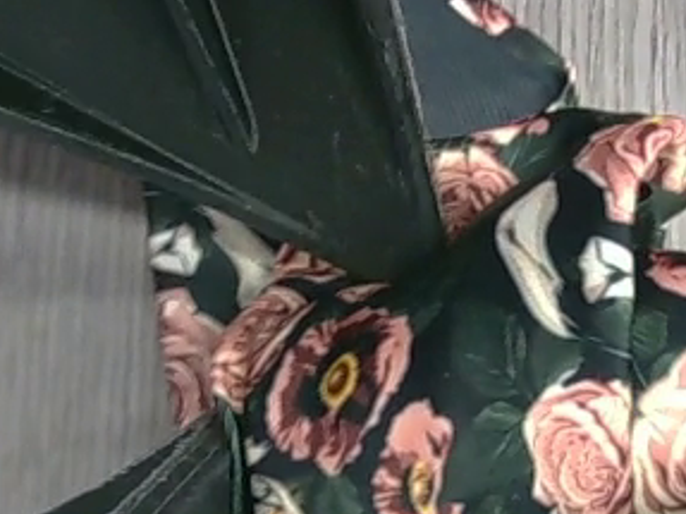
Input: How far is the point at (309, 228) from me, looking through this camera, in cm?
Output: 14.0 cm
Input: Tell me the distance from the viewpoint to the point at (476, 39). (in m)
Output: 0.171 m
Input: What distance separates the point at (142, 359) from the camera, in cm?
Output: 16.3 cm
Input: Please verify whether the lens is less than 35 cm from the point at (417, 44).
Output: yes
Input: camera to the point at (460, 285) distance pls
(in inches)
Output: 5.1 in
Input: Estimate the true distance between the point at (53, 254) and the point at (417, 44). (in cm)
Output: 7.2 cm
